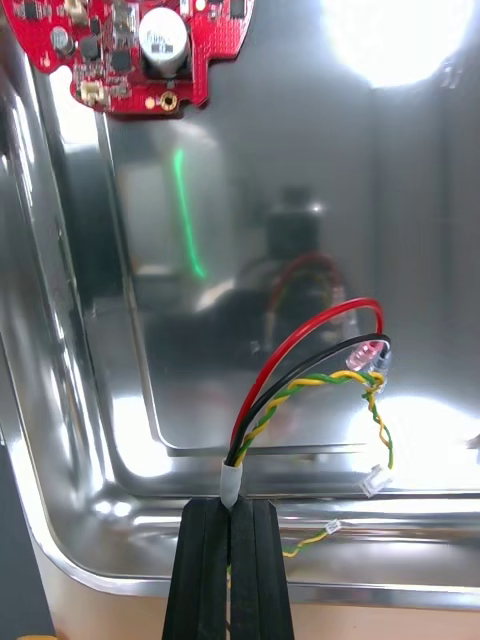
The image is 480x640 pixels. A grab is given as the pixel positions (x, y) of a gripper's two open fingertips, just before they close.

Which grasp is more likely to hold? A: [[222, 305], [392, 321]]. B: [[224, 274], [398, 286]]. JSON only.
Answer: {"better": "A", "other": "misses"}

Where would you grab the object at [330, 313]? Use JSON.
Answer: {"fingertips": [[252, 301], [427, 333]]}

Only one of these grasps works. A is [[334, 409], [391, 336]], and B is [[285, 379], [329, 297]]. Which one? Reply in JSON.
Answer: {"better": "A", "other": "blocked"}

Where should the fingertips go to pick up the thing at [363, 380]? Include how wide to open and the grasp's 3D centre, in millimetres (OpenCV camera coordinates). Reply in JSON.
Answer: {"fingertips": [[324, 393], [383, 350]], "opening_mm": 30, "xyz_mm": [50, 22, 161]}

